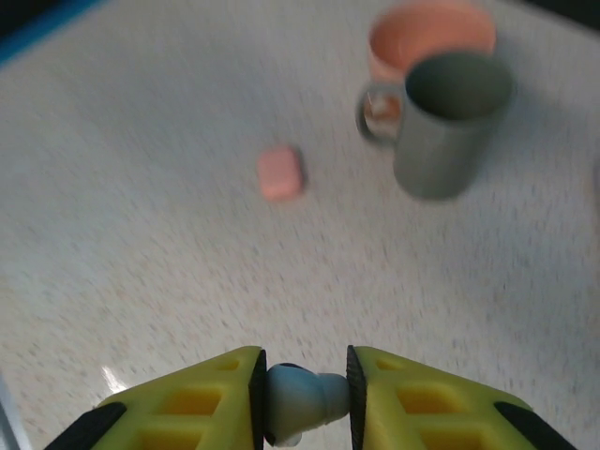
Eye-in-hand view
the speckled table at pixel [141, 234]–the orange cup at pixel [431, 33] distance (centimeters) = 37.2
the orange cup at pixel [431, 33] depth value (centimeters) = 37.9
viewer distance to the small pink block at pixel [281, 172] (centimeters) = 37.1
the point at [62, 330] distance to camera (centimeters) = 35.4
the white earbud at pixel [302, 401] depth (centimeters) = 8.1
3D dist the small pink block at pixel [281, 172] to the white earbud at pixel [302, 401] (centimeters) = 30.6
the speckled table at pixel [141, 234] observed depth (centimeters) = 38.9
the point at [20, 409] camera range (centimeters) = 32.8
